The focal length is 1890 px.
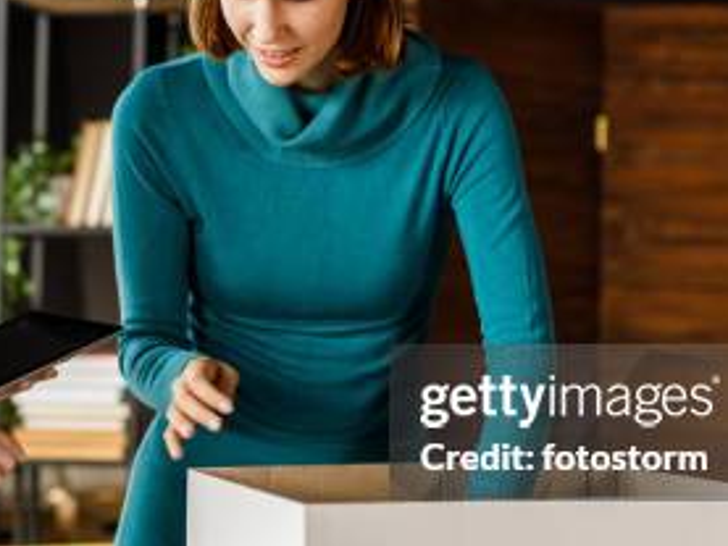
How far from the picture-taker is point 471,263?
5.73ft

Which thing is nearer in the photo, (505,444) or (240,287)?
(505,444)

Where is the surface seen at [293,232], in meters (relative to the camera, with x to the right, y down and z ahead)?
(-0.06, -0.04, 1.70)

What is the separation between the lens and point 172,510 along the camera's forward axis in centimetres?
169

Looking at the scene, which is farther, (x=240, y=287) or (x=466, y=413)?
(x=240, y=287)

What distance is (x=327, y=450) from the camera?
1.70 meters

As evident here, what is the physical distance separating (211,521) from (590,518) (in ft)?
0.96

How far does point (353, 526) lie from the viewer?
122 cm

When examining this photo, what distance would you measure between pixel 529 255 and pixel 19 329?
0.50m

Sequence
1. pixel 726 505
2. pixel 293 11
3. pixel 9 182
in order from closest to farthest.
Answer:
pixel 726 505 → pixel 293 11 → pixel 9 182

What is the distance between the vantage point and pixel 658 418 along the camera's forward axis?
1.36 m

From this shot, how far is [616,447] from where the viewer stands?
4.49 feet

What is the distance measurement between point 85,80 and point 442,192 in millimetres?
4165

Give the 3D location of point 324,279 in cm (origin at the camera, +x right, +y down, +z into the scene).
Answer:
(-4, 1, 170)

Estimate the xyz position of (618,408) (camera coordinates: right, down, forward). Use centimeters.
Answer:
(18, 10, 135)

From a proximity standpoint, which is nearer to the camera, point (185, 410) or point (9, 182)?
point (185, 410)

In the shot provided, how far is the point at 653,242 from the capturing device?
524 centimetres

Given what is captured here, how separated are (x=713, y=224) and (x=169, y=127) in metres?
3.67

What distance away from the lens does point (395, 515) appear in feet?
4.04

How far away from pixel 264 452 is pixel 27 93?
13.7ft

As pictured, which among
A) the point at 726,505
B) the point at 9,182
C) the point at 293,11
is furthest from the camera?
the point at 9,182

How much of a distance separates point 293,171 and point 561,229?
3536 mm

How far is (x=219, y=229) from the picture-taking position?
1708 millimetres
